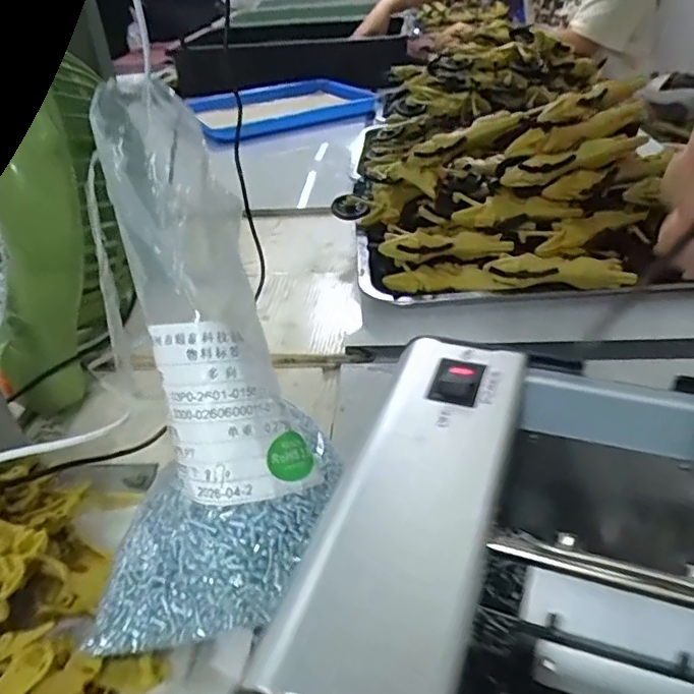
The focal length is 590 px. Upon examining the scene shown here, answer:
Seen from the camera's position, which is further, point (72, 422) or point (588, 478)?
point (72, 422)

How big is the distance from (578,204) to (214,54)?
3.229 feet

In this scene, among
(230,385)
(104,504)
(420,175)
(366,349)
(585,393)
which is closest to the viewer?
(585,393)

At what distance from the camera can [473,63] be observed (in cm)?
71.0

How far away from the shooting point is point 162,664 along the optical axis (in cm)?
24.8

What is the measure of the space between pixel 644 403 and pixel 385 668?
10.9cm

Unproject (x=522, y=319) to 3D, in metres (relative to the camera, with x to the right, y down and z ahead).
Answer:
(0.136, -0.022, 0.455)

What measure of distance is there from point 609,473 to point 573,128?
1.211ft

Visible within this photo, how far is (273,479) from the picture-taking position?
0.756 feet

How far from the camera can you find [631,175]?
1.563 ft

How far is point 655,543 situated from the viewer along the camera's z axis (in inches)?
7.93

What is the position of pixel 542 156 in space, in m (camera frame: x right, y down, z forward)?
(0.163, -0.159, 0.487)

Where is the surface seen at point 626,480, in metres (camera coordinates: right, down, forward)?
(0.096, 0.046, 0.201)

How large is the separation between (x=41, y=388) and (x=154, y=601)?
0.714ft

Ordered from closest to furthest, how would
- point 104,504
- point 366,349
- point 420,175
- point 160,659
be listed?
point 160,659 < point 104,504 < point 366,349 < point 420,175

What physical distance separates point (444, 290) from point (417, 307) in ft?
0.11

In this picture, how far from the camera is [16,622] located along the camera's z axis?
0.864 ft

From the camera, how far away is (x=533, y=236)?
49.1 centimetres

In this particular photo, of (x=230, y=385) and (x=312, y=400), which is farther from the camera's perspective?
(x=312, y=400)

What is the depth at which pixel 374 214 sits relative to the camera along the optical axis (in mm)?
569

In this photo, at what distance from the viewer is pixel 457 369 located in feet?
0.61

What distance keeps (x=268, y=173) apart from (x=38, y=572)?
34.05 inches

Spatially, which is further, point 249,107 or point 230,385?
point 249,107
